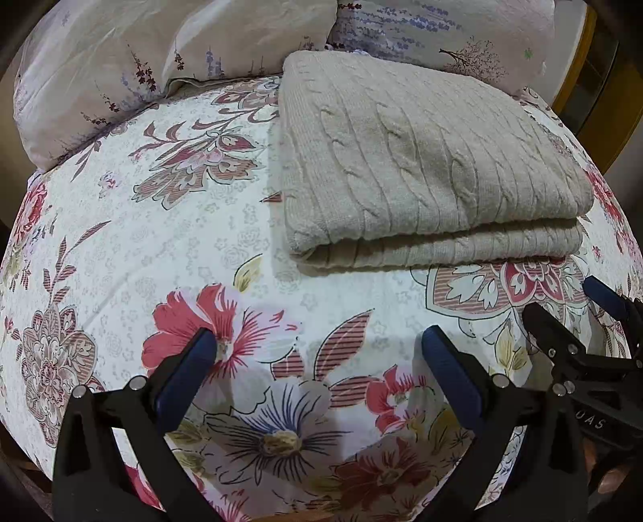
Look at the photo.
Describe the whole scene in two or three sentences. A folded cream cable-knit item lies on a bed covered with a white sheet printed with large flowers. Two pillows with small plant prints rest at the far end of the bed. Two black robotic grippers reach in from the bottom left and the right side.
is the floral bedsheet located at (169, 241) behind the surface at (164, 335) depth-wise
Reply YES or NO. YES
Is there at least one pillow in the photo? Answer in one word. Yes
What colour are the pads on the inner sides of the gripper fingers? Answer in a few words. Dark navy blue
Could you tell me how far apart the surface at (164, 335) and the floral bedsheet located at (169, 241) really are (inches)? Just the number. 2.0
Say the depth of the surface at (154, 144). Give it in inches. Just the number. 6.2
